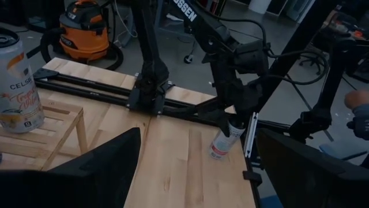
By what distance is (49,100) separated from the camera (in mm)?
373

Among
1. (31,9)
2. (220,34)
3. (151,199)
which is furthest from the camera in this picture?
(31,9)

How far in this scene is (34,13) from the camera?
2330 mm

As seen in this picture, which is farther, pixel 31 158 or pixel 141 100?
pixel 141 100

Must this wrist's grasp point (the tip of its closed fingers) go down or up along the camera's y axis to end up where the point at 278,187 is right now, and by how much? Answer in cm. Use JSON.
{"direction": "down", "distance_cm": 2.0}

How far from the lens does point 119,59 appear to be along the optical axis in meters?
2.354

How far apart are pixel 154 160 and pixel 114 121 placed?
186mm

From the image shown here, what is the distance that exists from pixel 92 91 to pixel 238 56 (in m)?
0.491

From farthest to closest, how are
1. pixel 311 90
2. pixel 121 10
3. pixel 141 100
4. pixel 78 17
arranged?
pixel 311 90, pixel 121 10, pixel 78 17, pixel 141 100

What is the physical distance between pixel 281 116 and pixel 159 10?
215.5cm

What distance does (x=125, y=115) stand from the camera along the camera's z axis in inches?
24.52

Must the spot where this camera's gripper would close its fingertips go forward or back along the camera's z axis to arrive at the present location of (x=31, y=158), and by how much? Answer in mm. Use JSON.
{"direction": "forward", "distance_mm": 176}

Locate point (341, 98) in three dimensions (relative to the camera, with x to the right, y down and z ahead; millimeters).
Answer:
(2952, -141, 3498)

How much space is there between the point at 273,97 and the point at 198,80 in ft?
3.979

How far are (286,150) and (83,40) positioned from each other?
2299 mm

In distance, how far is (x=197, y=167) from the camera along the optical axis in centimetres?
55.1

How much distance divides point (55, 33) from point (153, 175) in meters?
2.152

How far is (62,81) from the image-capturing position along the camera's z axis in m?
0.649

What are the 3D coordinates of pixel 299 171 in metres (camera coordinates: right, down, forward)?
(0.045, 0.026, 0.074)

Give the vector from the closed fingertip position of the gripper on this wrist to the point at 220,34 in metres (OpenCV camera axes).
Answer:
(0.069, -0.178, 0.305)

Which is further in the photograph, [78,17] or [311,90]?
[311,90]

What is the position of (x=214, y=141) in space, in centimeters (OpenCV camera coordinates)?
(8.7, 10.7, 56.9)

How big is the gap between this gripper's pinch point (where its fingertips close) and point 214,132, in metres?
0.582

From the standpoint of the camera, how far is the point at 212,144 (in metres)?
0.579

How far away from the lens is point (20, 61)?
0.799 feet

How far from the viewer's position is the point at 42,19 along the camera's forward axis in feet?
7.709

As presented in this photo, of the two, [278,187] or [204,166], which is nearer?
[278,187]
